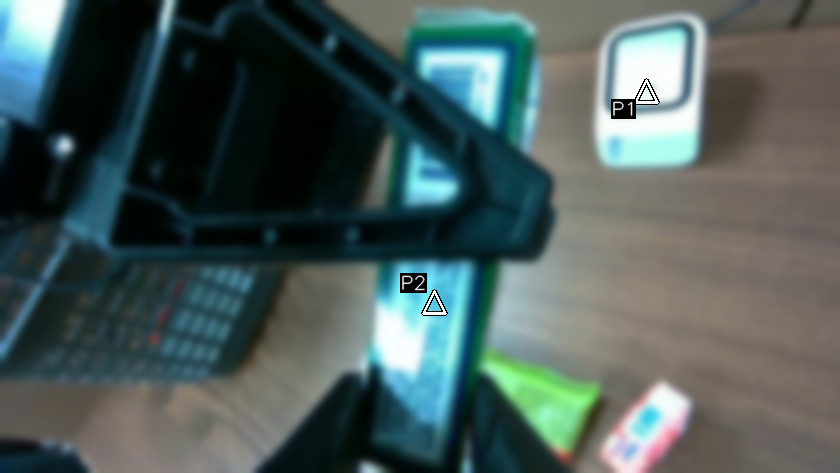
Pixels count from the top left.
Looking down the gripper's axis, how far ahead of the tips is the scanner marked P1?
0.353 m

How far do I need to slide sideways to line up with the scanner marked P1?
right 0.217 m

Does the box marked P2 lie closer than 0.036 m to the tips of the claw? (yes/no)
yes

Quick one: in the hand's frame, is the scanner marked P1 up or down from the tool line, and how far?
up 0.029 m

